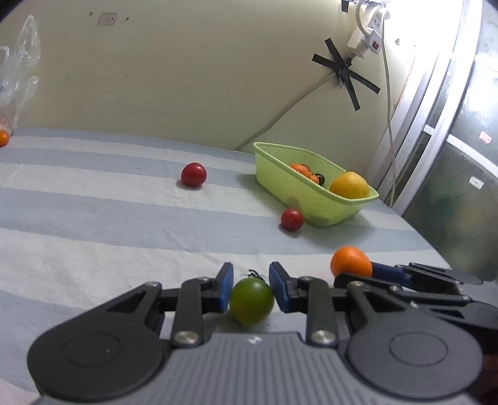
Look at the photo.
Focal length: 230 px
object width the green tomato: 2.7 centimeters.
shallower of the green tomato and the mandarin: The green tomato.
